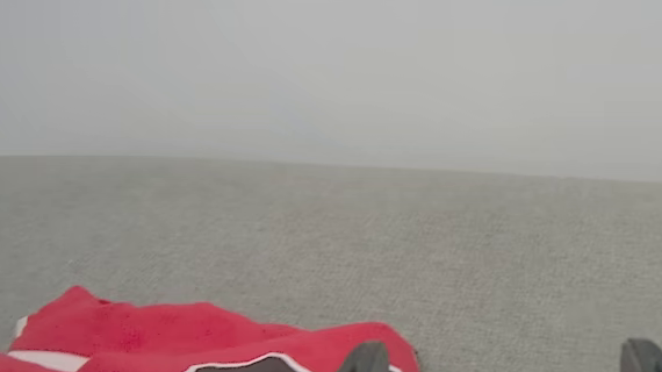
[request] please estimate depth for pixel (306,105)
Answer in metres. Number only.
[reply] 0.69
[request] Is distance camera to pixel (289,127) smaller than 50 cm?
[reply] no
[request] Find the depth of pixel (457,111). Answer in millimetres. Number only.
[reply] 624
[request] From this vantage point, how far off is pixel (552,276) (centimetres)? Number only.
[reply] 29
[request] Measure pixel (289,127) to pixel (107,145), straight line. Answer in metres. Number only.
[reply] 0.26
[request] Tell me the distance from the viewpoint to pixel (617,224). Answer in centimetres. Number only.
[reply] 32
